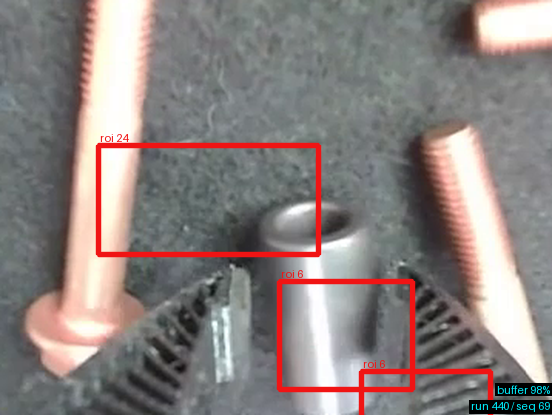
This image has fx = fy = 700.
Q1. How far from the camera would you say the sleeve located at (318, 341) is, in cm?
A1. About 12.2 centimetres

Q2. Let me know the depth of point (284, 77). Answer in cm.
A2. About 12.7 centimetres

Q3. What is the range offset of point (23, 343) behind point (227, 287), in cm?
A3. About 2.5 centimetres

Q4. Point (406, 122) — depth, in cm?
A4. About 13.1 centimetres

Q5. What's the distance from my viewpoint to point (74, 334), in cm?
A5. About 13.7 centimetres

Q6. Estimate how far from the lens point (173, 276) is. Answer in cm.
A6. About 14.3 centimetres

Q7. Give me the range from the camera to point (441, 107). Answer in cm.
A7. About 13.0 centimetres

